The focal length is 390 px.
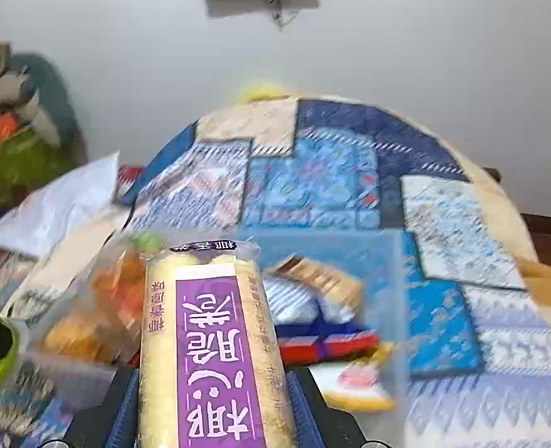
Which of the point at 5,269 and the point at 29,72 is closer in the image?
the point at 5,269

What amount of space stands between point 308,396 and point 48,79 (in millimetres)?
1839

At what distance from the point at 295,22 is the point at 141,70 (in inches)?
25.96

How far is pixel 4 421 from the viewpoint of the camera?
0.243 meters

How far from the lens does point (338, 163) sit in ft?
1.888

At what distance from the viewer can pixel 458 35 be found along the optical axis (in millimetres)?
1162

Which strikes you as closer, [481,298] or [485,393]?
[485,393]

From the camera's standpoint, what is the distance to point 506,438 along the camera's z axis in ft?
0.634

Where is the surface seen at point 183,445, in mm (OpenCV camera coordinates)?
(-22, 55, 84)

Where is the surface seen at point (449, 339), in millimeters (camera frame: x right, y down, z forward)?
(139, 84, 274)

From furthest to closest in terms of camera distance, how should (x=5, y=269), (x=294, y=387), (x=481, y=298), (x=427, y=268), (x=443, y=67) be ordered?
(x=443, y=67) > (x=5, y=269) > (x=427, y=268) > (x=481, y=298) > (x=294, y=387)

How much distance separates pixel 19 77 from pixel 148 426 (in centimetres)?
183.1

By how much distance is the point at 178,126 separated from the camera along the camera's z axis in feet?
5.197

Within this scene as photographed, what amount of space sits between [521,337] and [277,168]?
0.412 metres

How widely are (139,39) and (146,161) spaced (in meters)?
0.564

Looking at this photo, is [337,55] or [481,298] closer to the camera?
[481,298]

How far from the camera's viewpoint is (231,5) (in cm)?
128.0

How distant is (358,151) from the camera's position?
1.927 feet

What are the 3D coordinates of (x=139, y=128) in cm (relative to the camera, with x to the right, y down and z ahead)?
(-58.1, -43.9, 161.6)

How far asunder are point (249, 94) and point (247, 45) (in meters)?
0.195

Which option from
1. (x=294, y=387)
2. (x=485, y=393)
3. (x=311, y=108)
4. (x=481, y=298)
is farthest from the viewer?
(x=311, y=108)

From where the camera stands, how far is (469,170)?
1.924 ft

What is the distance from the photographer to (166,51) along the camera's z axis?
4.651 ft
